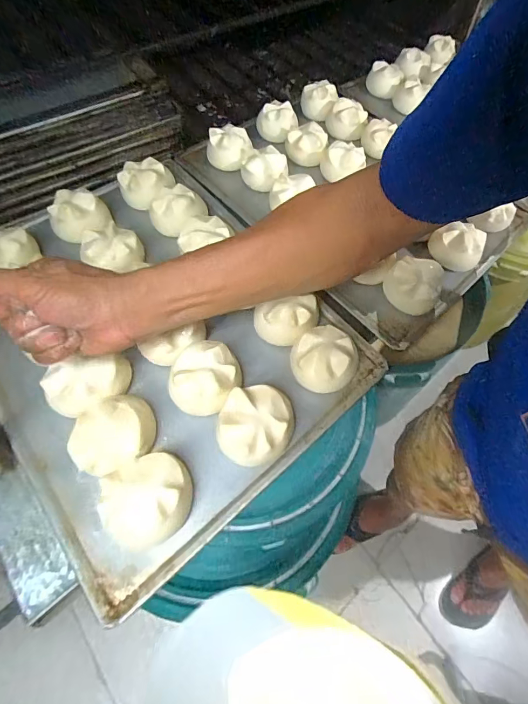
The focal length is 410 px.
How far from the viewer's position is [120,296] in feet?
1.087

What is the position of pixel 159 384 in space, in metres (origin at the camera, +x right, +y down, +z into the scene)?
(-0.107, 0.028, 0.455)

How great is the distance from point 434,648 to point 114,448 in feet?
3.338

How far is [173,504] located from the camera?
36.5cm

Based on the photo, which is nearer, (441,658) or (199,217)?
(199,217)

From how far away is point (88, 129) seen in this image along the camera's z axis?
549 mm

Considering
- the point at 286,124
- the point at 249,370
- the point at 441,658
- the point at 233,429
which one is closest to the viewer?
the point at 233,429

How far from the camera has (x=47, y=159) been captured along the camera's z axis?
54.4cm

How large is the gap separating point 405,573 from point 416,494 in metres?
0.577

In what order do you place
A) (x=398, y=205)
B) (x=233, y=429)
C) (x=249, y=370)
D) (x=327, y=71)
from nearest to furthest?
1. (x=398, y=205)
2. (x=233, y=429)
3. (x=249, y=370)
4. (x=327, y=71)

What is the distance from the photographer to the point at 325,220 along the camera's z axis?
31.1 cm

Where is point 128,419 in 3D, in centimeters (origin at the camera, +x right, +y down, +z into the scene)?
(-11.9, 5.4, 39.7)

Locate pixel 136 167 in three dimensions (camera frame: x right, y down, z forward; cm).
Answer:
(-17.2, -25.5, 54.1)

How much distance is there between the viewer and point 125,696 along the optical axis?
103.1cm

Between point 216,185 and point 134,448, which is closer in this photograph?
point 134,448

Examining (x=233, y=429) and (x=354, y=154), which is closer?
(x=233, y=429)

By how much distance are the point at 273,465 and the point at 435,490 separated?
0.296 meters

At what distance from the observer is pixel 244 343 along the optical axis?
1.525 ft

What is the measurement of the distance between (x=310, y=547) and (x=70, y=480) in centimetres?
38.3

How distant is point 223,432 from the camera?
1.266 feet

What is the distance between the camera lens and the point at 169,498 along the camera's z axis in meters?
0.366

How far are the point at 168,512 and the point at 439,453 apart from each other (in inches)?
13.52

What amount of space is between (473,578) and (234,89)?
1273mm
